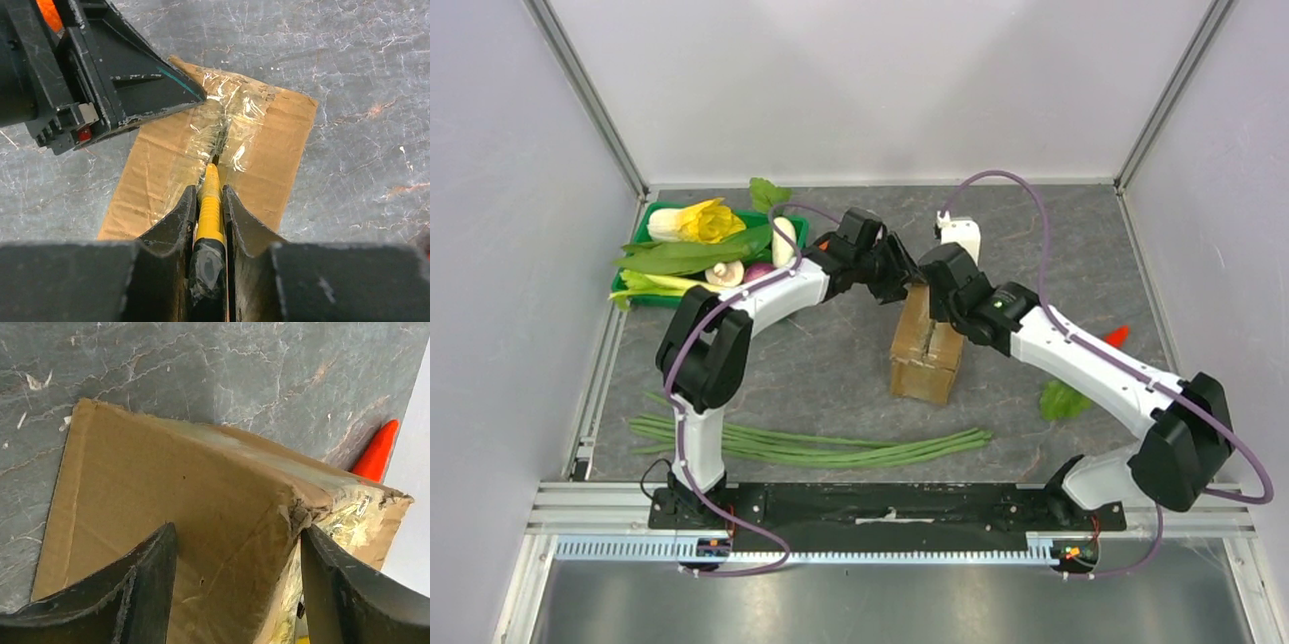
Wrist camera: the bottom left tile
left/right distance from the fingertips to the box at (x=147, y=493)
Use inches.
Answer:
Left: 1.5 in
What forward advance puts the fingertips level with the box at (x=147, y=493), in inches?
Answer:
Approximately 0.9 in
